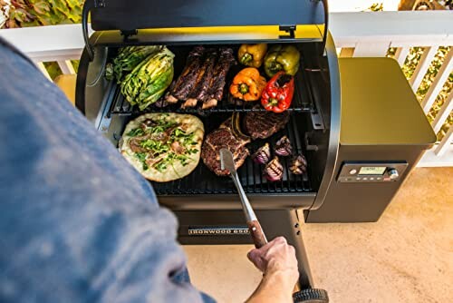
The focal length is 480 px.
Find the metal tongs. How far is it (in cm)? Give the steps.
Position in the image: (244, 200)
Edge pixels: (222, 149), (262, 246)
Apparent size = sqrt((262 - 222)^2 + (246 - 149)^2) = 105 px
True size: about 27.1 cm
Depth = focal length * true size / apparent size = 480 * 27.1 / 105 = 123.9 cm
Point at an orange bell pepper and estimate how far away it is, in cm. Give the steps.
Position in the image: (247, 84)
Edge pixels: (232, 94), (262, 76)
Apparent size = sqrt((262 - 232)^2 + (94 - 76)^2) = 35 px
True size: about 10.3 cm
Depth = focal length * true size / apparent size = 480 * 10.3 / 35 = 141.3 cm
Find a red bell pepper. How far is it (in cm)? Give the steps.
Position in the image: (278, 92)
Edge pixels: (270, 110), (286, 73)
Apparent size = sqrt((286 - 270)^2 + (110 - 73)^2) = 40 px
True size: about 11.3 cm
Depth = focal length * true size / apparent size = 480 * 11.3 / 40 = 135.6 cm
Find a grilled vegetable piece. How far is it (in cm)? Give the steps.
Position in the image: (149, 79)
Edge pixels: (130, 102), (171, 53)
Apparent size = sqrt((171 - 130)^2 + (102 - 53)^2) = 64 px
True size: about 18.9 cm
Depth = focal length * true size / apparent size = 480 * 18.9 / 64 = 141.8 cm
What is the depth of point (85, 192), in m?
0.641
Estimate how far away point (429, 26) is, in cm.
152.4
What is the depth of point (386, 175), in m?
1.530
